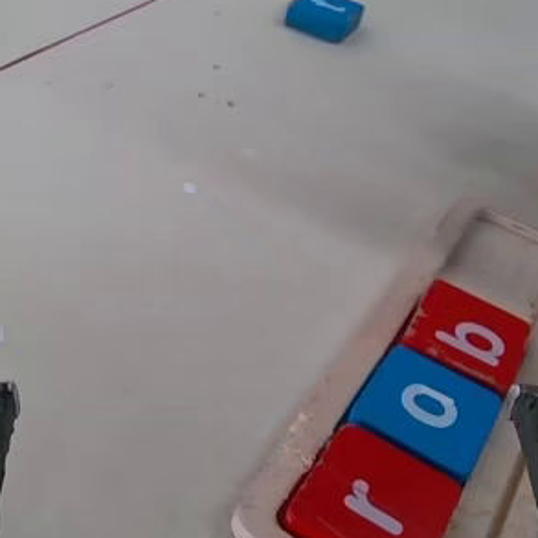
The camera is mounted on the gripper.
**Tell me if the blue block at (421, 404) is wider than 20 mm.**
yes

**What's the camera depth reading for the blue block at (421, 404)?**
182 mm

